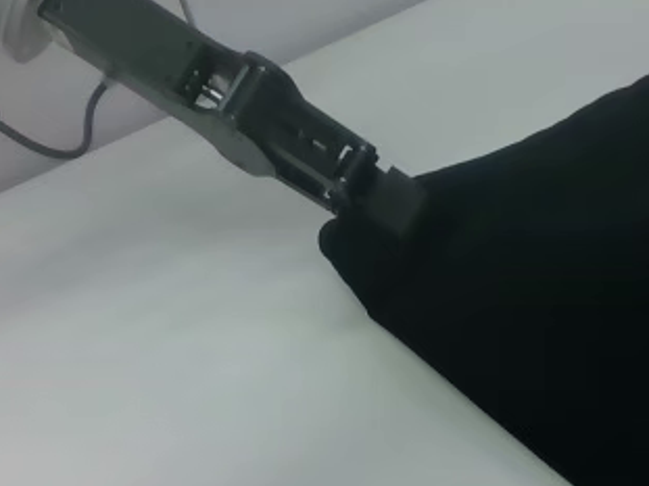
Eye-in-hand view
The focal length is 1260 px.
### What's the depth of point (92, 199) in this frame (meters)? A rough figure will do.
0.68

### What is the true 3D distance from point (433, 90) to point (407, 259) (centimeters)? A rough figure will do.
19

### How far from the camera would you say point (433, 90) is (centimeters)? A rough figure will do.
66

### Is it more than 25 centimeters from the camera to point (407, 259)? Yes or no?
yes

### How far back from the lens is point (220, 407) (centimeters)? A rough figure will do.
45

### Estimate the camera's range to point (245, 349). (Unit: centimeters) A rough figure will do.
48

